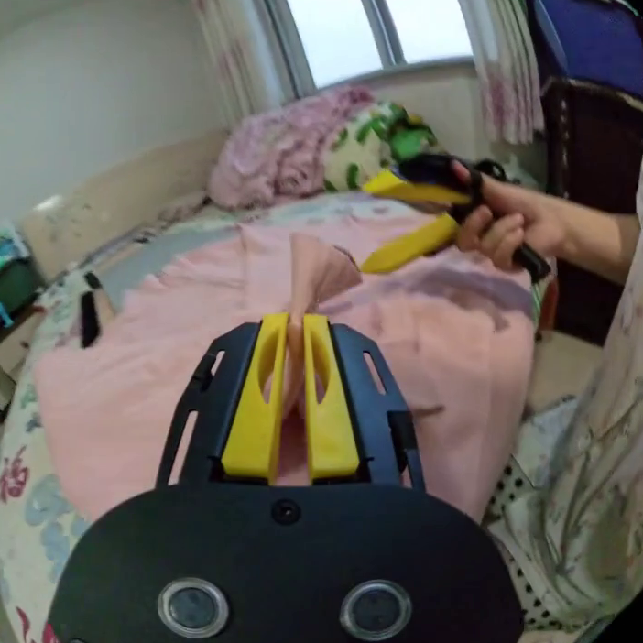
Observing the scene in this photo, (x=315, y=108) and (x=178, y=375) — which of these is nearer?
(x=178, y=375)

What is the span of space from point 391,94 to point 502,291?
2.070m

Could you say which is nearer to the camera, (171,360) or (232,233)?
(171,360)

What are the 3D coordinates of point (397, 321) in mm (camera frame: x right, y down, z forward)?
(115, 0, 385)

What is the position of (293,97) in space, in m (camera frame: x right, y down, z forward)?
(-0.234, -2.419, 2.141)

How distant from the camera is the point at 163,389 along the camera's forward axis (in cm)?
35.3

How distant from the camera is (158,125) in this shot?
2071 mm

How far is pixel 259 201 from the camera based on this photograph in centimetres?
135.7

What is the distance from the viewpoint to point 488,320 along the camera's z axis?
0.358m

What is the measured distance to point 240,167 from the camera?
1.511 meters

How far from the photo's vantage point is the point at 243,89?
6.365ft

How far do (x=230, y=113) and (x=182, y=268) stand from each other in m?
2.853

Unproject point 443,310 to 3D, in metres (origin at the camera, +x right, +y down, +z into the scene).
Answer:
(0.195, -0.017, 0.387)

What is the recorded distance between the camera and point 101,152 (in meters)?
1.713

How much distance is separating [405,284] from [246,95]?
2889 mm

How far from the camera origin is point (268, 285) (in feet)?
1.801

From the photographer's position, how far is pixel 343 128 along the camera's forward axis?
1.242 m

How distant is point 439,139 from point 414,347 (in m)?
2.017

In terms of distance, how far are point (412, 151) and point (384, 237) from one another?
105.2 cm

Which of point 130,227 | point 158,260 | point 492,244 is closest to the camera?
point 492,244

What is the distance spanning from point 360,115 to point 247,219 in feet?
3.085

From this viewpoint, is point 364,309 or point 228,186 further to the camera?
point 228,186

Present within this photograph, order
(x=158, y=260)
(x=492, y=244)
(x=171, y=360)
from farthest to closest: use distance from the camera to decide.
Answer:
(x=158, y=260) > (x=171, y=360) > (x=492, y=244)
